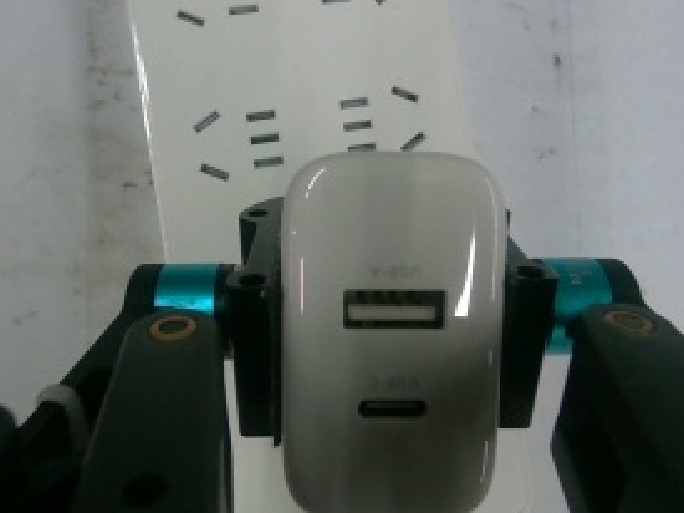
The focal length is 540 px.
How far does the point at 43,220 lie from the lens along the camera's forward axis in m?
0.164

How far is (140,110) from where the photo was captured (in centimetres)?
16.9

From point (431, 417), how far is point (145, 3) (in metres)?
0.129

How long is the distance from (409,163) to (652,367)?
40 millimetres

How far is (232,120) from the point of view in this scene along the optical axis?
14.3 cm

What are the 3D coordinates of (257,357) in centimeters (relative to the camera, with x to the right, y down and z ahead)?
(-1.3, 1.5, 8.1)

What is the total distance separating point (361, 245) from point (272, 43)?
93 millimetres

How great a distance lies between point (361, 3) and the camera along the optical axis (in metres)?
0.149

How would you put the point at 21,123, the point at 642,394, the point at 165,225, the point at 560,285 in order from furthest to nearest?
the point at 21,123
the point at 165,225
the point at 560,285
the point at 642,394

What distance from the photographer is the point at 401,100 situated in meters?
0.148

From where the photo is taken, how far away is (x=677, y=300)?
184 mm

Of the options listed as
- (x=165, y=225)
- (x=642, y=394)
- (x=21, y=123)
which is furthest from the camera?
(x=21, y=123)

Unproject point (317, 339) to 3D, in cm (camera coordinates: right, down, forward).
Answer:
(-0.4, 1.2, 7.5)

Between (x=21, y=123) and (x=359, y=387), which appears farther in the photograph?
(x=21, y=123)

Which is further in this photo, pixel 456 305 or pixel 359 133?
pixel 359 133

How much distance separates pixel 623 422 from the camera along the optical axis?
61 mm

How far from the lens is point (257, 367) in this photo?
8.2 centimetres

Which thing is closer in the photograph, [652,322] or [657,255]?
[652,322]

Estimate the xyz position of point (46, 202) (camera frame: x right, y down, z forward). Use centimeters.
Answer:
(-9.2, -1.6, 16.4)

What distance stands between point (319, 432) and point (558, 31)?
0.169 m

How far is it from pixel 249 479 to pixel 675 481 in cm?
10.7

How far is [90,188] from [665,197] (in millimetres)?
189

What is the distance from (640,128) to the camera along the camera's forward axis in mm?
188
